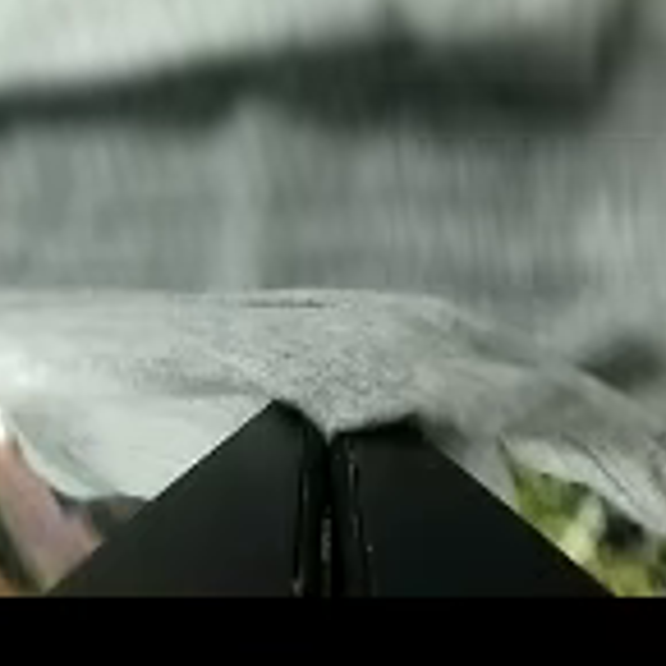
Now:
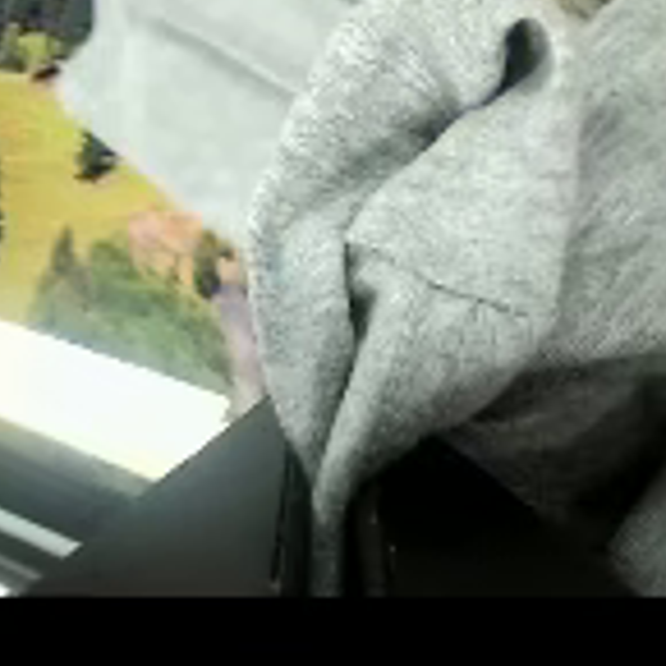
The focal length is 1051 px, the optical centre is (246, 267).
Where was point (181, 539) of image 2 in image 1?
on the gripper
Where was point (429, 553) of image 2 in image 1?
on the gripper
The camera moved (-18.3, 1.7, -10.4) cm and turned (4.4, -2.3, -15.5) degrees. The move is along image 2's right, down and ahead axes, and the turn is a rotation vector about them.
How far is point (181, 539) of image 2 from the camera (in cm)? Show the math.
Same point in image 1: it moves with the camera, so can't triangulate
Depth ≈ 11.3 cm
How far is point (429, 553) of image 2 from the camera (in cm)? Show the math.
Same point in image 1: it moves with the camera, so can't triangulate
Depth ≈ 11.3 cm
